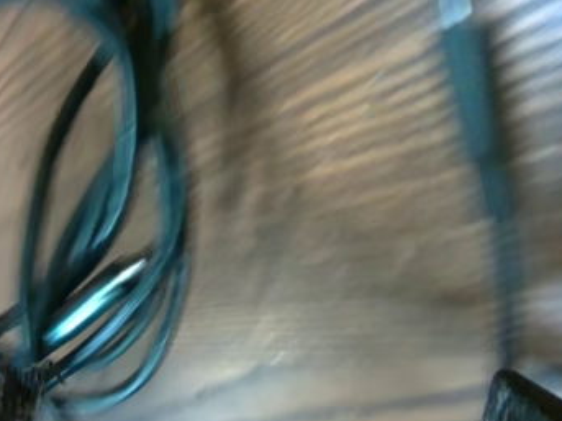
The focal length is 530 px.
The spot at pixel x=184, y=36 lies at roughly 15.8 cm from the camera.
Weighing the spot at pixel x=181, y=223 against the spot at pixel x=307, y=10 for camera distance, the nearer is the spot at pixel x=307, y=10.
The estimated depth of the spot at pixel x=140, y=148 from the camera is 18.8 cm.
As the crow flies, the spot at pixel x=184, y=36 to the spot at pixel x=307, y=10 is 4.5 cm.
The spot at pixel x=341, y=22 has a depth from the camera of 12.5 cm.
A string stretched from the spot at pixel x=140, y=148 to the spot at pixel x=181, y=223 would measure 3.1 cm.
